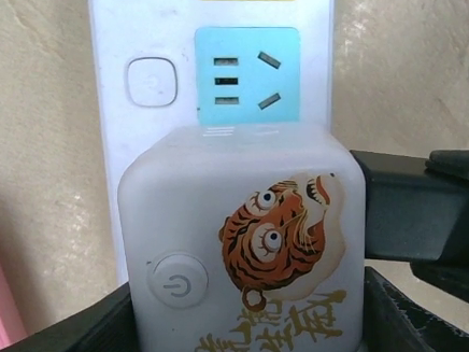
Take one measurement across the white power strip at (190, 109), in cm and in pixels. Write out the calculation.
Actual span ≈ 7.5 cm
Edge pixels: (100, 109), (329, 109)
Apparent span = 329 - 100 = 229 px
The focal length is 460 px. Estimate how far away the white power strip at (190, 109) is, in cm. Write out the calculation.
Distance = focal length × actual span / apparent span = 460 × 7.5 / 229 = 15.1 cm
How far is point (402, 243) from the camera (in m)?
0.128
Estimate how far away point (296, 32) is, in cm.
14.8
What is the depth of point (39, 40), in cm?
16.3
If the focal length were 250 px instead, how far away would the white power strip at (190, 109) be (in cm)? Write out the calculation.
Distance = focal length × actual span / apparent span = 250 × 7.5 / 229 = 8.2 cm
